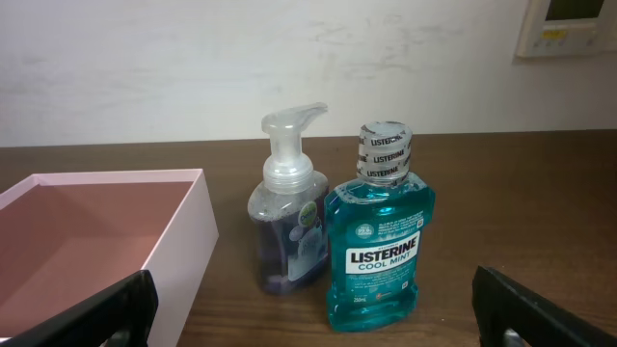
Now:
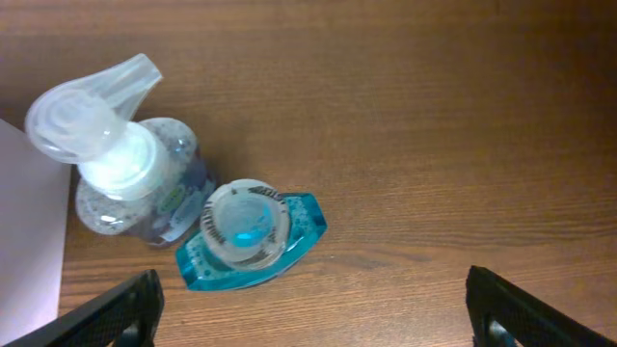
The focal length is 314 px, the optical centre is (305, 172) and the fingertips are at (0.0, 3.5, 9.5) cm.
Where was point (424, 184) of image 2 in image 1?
[528, 267]
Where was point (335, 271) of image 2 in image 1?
[449, 334]
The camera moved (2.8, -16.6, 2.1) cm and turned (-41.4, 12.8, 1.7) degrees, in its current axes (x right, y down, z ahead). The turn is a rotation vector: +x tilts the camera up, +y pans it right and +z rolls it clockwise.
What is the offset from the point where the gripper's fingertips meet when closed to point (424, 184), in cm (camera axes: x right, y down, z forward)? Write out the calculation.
In image 1: (528, 267)
Lens distortion: small
With the camera's turn undone = (528, 267) rotated by (41.4, -12.8, -1.7) degrees = (442, 25)
Disparity in y = 25 - 184 = -159 px
Pixels from centre = 25 - 172 = -147 px
Depth = (focal length × move down - pixels from centre × move ahead) / disparity = (314 × (-16.6) - (-147) × 2.1) / (-159) = (-5212.4 - (-308.7)) / (-159) = -4903.7 / (-159) = 30.8 cm
Right of the camera = (x - centre x) × depth / focal length = (424 - 305) × 30.8 / 314 = 11.7 cm
Down from the camera = (y - centre y) × depth / focal length = (184 - 172) × 30.8 / 314 = 1.2 cm
From the fingertips = (right, down, depth) - fingertips = (11.7, 1.2, 30.8) - (0.0, 3.5, 9.5) = (11.7, -2.3, 21.3) cm
Is that point where the fingertips would close? no
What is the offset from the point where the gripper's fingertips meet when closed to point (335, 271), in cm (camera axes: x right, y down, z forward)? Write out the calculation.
In image 1: (449, 334)
Lens distortion: small
With the camera's turn undone = (449, 334) rotated by (41.4, -12.8, -1.7) degrees = (362, 87)
Disparity in y = 87 - 271 = -184 px
Pixels from centre = 87 - 172 = -85 px
Depth = (focal length × move down - pixels from centre × move ahead) / disparity = (314 × (-16.6) - (-85) × 2.1) / (-184) = (-5212.4 - (-178.5)) / (-184) = -5033.9 / (-184) = 27.4 cm
Right of the camera = (x - centre x) × depth / focal length = (335 - 305) × 27.4 / 314 = 2.6 cm
Down from the camera = (y - centre y) × depth / focal length = (271 - 172) × 27.4 / 314 = 8.6 cm
From the fingertips = (right, down, depth) - fingertips = (2.6, 8.6, 27.4) - (0.0, 3.5, 9.5) = (2.6, 5.1, 17.9) cm
Is that point where the fingertips would close? no
